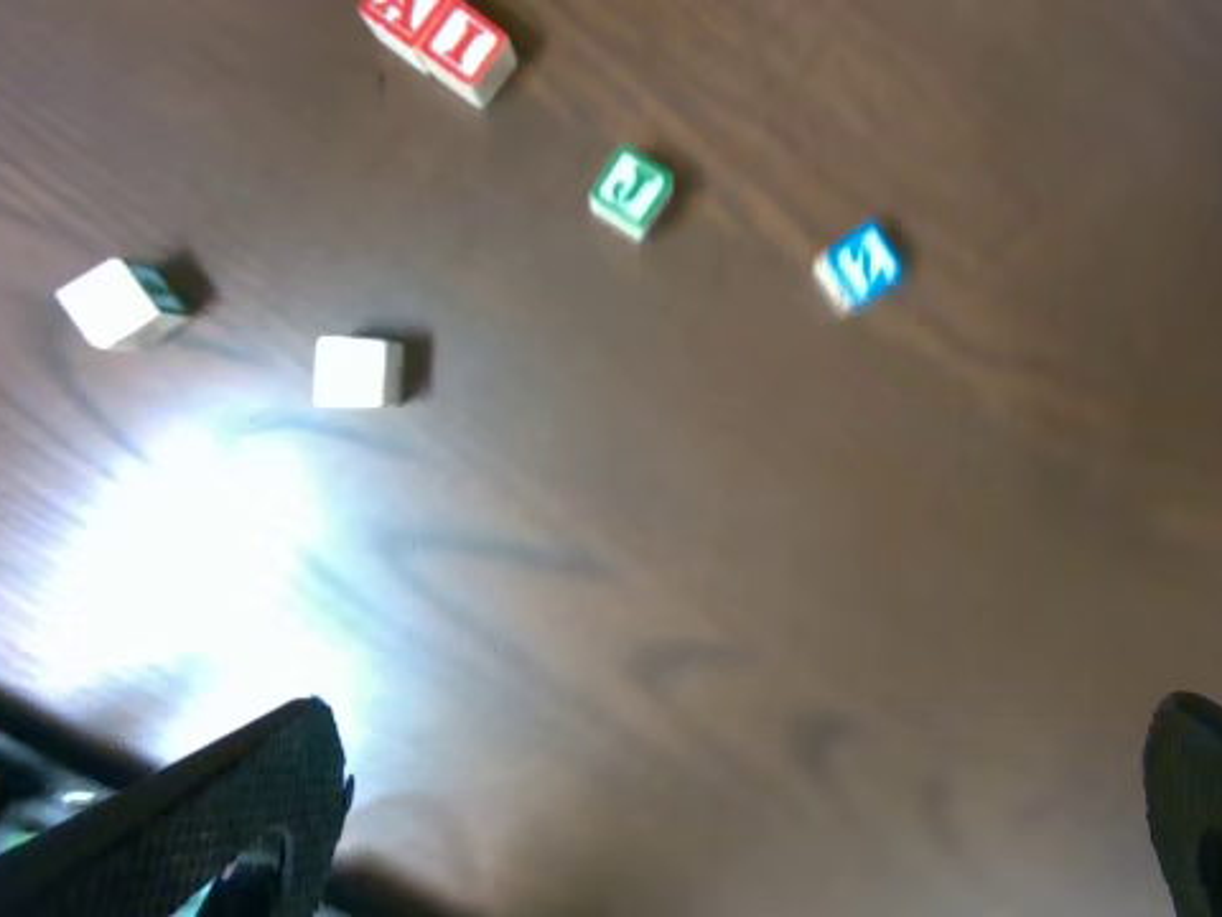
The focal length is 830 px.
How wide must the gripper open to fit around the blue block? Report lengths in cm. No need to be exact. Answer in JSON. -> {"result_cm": 4}
